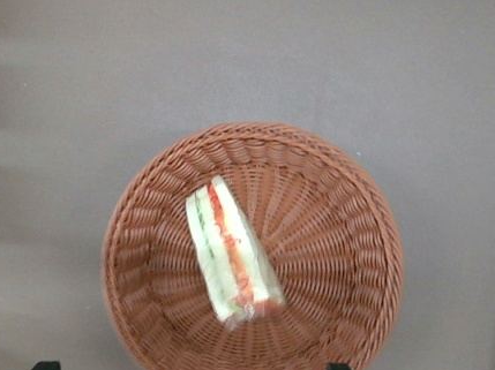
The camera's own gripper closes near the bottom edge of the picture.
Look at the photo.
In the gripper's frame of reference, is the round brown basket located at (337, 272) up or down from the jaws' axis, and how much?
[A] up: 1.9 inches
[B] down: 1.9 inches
[B] down: 1.9 inches
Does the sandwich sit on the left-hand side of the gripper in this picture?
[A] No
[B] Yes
[A] No
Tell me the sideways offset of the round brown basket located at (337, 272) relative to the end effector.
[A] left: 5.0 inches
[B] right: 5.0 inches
[B] right: 5.0 inches
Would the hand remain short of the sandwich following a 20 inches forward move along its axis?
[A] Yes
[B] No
[B] No
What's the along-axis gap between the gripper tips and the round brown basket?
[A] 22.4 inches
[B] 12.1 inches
[B] 12.1 inches
